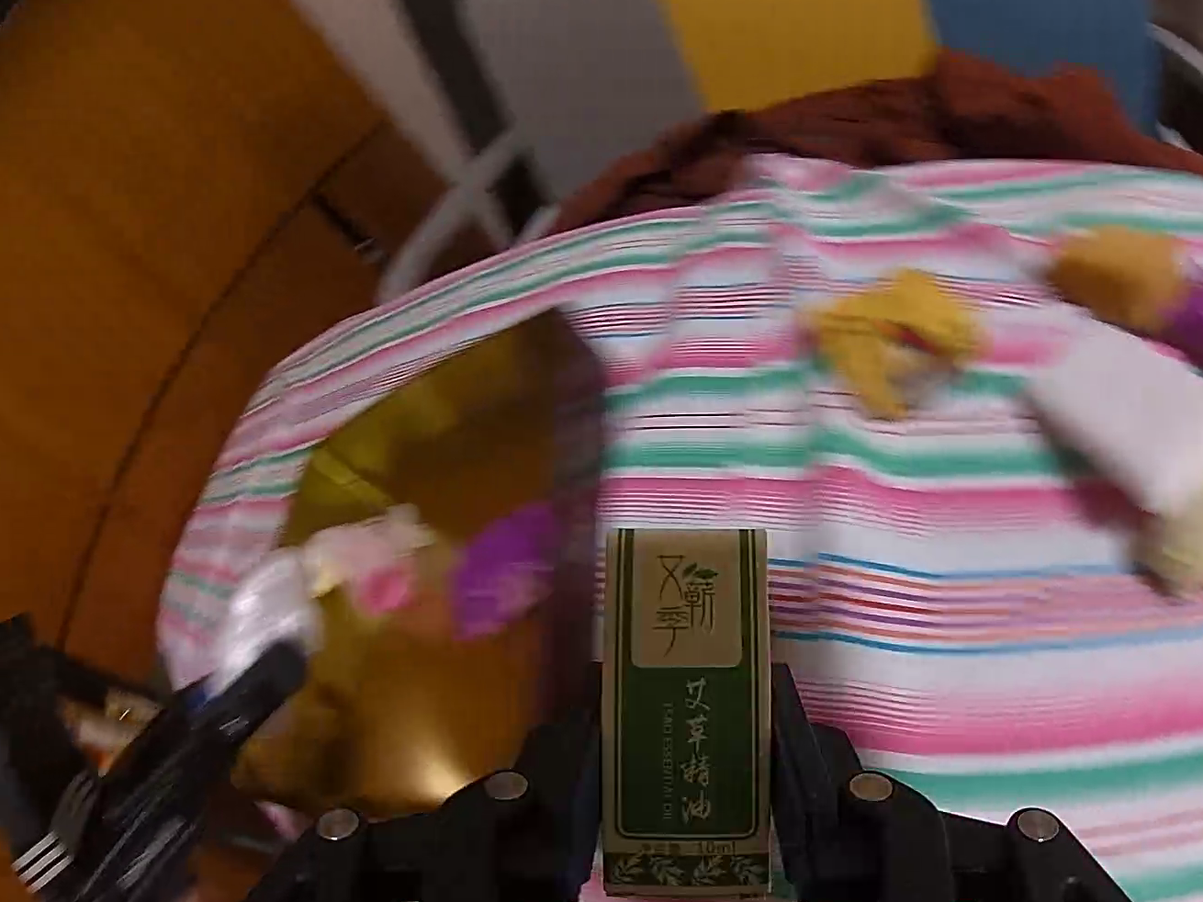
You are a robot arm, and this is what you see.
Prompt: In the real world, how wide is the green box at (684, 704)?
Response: 3 cm.

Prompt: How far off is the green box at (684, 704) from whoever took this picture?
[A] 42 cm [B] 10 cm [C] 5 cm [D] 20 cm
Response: [B]

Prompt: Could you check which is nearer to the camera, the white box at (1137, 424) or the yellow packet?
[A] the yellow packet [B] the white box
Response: [B]

